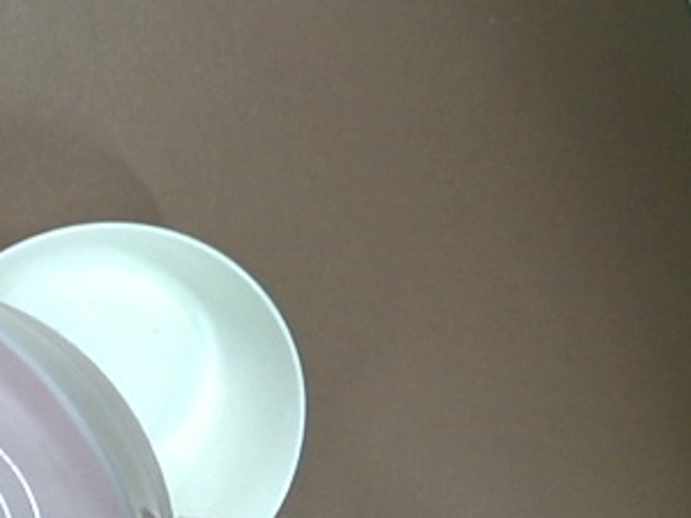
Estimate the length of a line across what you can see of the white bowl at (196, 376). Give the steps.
Actual size ≈ 10.6 cm
Opposite edges: (62, 228), (290, 485)
Apparent size = √((290 - 62)² + (485 - 228)²) = 344 px
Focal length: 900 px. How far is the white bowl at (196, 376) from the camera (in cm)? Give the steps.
Depth = focal length × actual size / apparent size = 900 × 10.6 / 344 = 27.7 cm
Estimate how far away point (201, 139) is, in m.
0.30
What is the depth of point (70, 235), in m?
0.26
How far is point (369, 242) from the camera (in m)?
0.32
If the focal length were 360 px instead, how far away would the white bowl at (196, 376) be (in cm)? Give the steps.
Depth = focal length × actual size / apparent size = 360 × 10.6 / 344 = 11.1 cm
